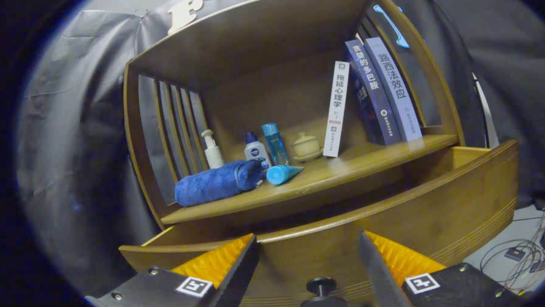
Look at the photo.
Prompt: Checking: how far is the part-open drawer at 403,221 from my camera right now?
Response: Roughly 0.131 m.

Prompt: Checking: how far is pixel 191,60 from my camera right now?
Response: Roughly 0.431 m.

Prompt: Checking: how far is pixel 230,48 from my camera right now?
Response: Roughly 0.434 m.

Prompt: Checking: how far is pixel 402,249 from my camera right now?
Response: Roughly 0.089 m.

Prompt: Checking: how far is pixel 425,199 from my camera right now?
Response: Roughly 0.128 m.

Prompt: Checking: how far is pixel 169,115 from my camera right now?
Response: Roughly 0.464 m.

